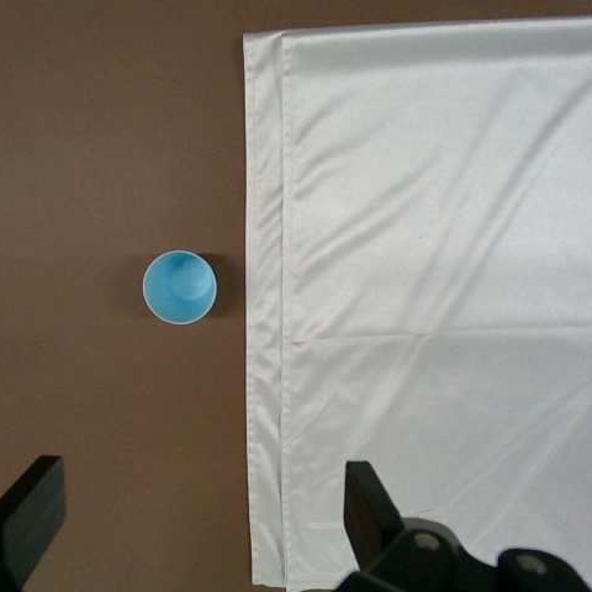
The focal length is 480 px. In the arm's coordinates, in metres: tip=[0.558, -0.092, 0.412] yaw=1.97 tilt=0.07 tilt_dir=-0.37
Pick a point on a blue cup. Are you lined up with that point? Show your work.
Blue cup: pixel (180, 286)
Spot straight below the gripper: (243, 306)
Gap right in the picture ≈ -0.074 m
Gap up in the picture ≈ 0.025 m
Picture right, in the arm's axes = (cos(yaw), sin(yaw)) = (cos(1.97), sin(1.97)) = (-0.389, 0.921)
Picture up, in the arm's axes = (-sin(yaw), cos(yaw)) = (-0.921, -0.389)
Move = gap right * picture right + gap up * picture up = -0.074 * (-0.389, 0.921) + 0.025 * (-0.921, -0.389) = (0.006, -0.078) m
Goal = tip + move = (0.558, -0.092) + (0.006, -0.078) = (0.564, -0.170) m
Length of the move = sqrt(0.006^2 + (-0.078)^2) = 0.078 m
Lined up (within 0.02 m)? 0.078 >= 0.02, so no
